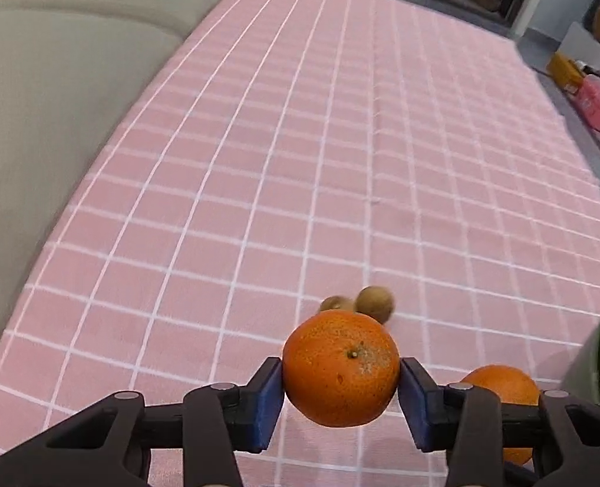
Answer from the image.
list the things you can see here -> two orange fruits, two small brownish round objects, a black gripper, a pink checked cloth, part of a greenish object at the right edge, and some yellow and pink items in the background.
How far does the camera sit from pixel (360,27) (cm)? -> 68.7
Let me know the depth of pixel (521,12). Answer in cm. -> 244.0
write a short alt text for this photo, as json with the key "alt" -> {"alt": "a black gripper holding an orange over a pink cloth with white grid lines"}
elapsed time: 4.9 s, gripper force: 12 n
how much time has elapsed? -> 4.9 seconds
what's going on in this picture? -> a gripper with two dark fingers is holding an orange citrus fruit above a pink checked surface, with another orange and two small brownish round things nearby.
